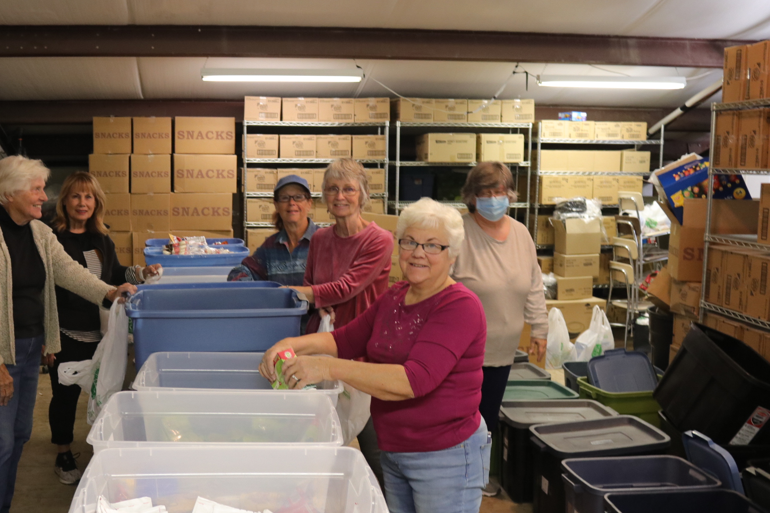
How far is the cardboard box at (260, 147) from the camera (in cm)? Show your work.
Endpoints: (245, 146), (278, 146)
True size ≈ 29.2 cm
Size in the image = 278 − 245 = 33 px
Focal length ≈ 720 px
Distance = focal length × true size ÷ size in the image = 720 × 29.2 ÷ 33 = 637.1 cm
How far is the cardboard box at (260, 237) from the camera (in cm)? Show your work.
Endpoints: (251, 254), (277, 230)
True size ≈ 31.9 cm
Size in the image = √((277 − 251)² + (254 − 230)²) = 35 px
Distance = focal length × true size ÷ size in the image = 720 × 31.9 ÷ 35 = 656.2 cm
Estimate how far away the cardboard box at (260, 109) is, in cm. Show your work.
Endpoints: (244, 108), (281, 108)
True size ≈ 32.8 cm
Size in the image = 281 − 244 = 37 px
Distance = focal length × true size ÷ size in the image = 720 × 32.8 ÷ 37 = 638.3 cm
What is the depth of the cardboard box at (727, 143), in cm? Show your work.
Endpoints: (726, 111), (724, 167)
True size ≈ 28.6 cm
Size in the image = √((726 − 724)² + (167 − 111)²) = 56 px
Distance = focal length × true size ÷ size in the image = 720 × 28.6 ÷ 56 = 367.7 cm
